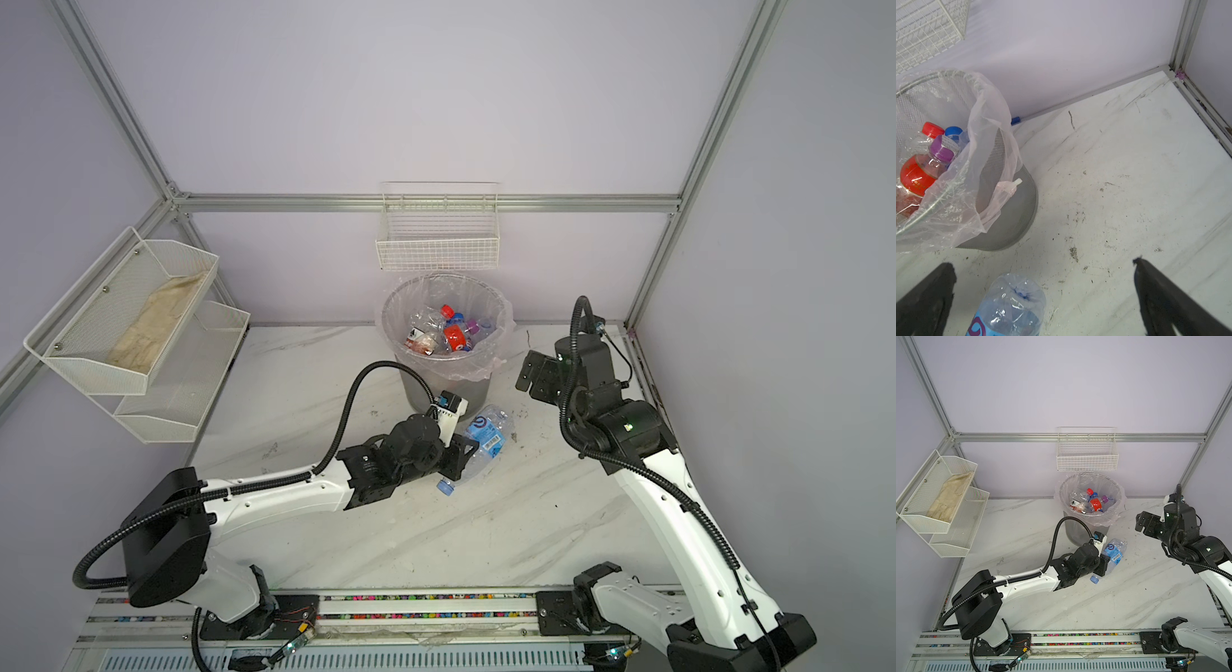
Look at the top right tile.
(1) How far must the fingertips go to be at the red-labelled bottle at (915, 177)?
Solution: 21.3 centimeters.
